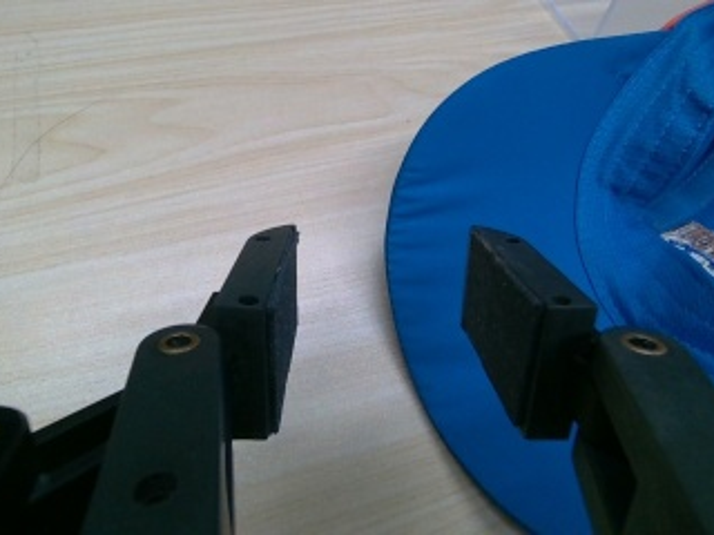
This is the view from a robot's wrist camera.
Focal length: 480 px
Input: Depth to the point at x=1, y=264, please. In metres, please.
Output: 0.152
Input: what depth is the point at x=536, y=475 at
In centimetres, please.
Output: 12.9
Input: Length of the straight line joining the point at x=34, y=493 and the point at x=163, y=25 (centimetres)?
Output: 21.9
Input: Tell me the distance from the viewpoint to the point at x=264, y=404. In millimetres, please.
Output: 81
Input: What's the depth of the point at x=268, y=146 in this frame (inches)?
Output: 7.3
